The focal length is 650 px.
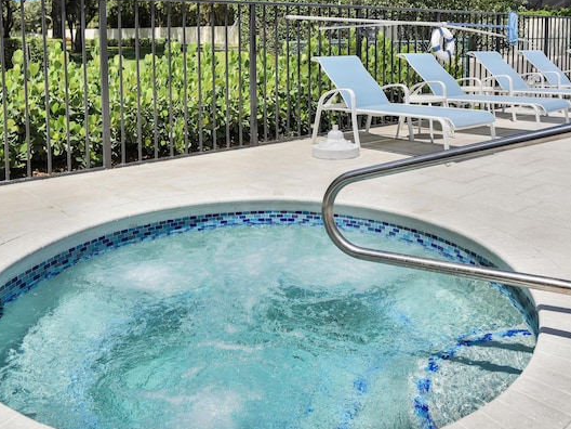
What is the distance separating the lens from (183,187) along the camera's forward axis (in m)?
5.14

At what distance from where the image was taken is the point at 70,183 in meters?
5.37

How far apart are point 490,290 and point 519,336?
1.90 ft

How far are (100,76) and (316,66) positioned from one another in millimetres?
2861

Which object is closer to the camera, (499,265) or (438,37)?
(499,265)

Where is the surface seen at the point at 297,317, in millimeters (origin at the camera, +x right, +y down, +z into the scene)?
(64, 525, 3312)

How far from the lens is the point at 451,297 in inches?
135

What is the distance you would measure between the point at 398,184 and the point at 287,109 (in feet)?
8.36

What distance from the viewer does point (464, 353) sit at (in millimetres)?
2784

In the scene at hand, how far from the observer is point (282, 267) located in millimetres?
3994

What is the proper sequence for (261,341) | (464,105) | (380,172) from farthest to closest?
(464,105)
(261,341)
(380,172)

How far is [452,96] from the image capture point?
310 inches

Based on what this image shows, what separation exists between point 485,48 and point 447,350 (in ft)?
38.3

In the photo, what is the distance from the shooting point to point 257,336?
3103 millimetres

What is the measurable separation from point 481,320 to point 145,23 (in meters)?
49.1

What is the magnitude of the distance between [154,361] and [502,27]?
8377 mm

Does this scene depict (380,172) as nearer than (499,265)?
Yes

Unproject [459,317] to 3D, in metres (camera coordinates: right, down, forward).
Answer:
(0.85, 0.51, 3.18)

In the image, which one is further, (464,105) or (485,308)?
(464,105)

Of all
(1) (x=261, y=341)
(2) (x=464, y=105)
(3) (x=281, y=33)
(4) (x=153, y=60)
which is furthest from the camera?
(3) (x=281, y=33)

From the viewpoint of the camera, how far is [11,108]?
18.3ft

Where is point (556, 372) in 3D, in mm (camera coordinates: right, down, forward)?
(923, 536, 2196)

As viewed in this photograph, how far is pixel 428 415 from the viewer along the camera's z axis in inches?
91.1
